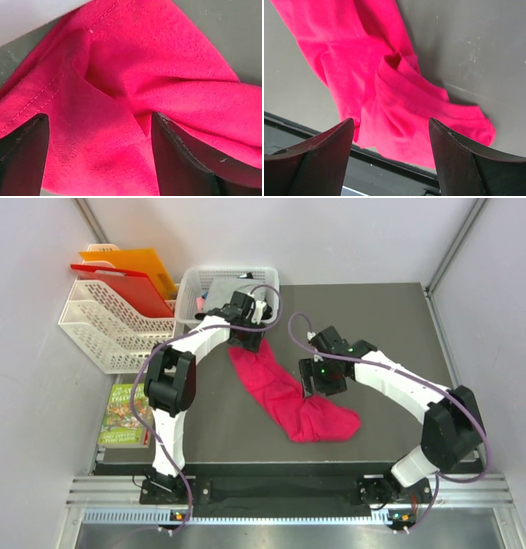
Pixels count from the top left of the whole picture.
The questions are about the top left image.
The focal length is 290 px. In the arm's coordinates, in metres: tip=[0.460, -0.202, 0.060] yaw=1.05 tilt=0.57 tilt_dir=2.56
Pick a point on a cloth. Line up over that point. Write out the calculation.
Cloth: pixel (100, 149)
Spot straight below the gripper: (97, 110)
Error right in the picture ≈ 0.001 m
Error up in the picture ≈ -0.025 m
Picture right, in the arm's axes = (cos(yaw), sin(yaw)) = (cos(1.05), sin(1.05)) = (0.498, 0.867)
Picture up, in the arm's axes = (-sin(yaw), cos(yaw)) = (-0.867, 0.498)
Move = error right × picture right + error up × picture up = 0.001 × (0.498, 0.867) + (-0.025) × (-0.867, 0.498) = (0.022, -0.012) m
New position = tip + move = (0.460, -0.202) + (0.022, -0.012) = (0.482, -0.214) m
Length of the move = √(0.022² + (-0.012)²) = 0.025 m
Lined up already (within 0.02 m)? 0.025 ≥ 0.02, so no
